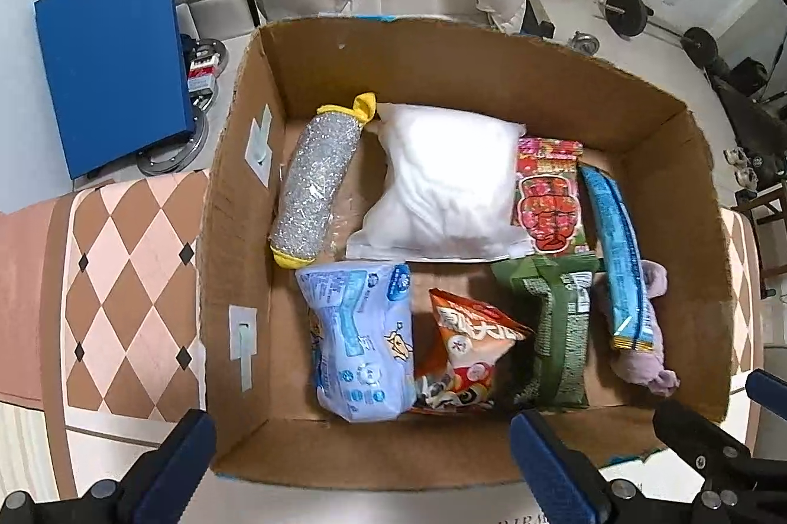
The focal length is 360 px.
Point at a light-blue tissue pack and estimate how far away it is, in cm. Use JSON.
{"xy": [358, 342], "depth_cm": 18.9}
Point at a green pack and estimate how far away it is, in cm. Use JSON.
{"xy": [560, 331], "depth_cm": 19.5}
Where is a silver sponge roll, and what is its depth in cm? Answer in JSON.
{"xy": [313, 192], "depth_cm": 20.6}
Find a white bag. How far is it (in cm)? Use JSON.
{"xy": [444, 188], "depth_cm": 19.8}
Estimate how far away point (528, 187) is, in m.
0.225
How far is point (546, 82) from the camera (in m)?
0.193
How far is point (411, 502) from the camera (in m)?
0.237
